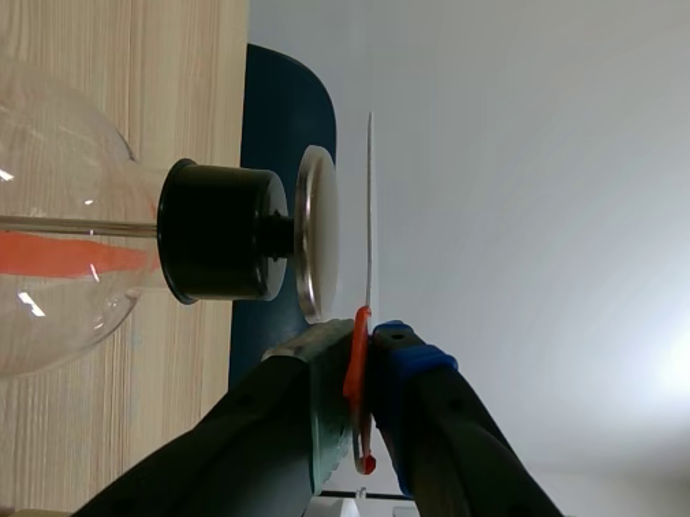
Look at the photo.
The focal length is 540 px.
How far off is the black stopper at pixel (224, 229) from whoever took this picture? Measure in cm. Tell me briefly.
Roughly 13.6 cm from the viewpoint.
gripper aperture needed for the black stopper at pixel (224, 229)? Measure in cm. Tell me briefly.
About 3.5 cm, judging by the image.
